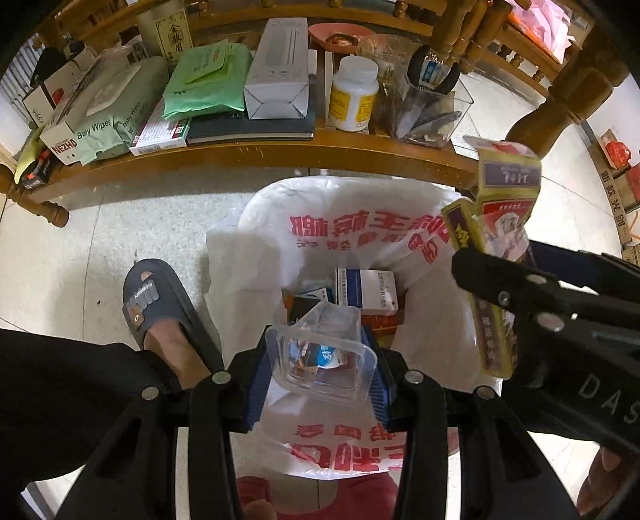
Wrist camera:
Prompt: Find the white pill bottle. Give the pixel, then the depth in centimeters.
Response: [353, 94], 19.8cm

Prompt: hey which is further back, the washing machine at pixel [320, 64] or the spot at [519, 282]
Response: This photo doesn't show any washing machine.

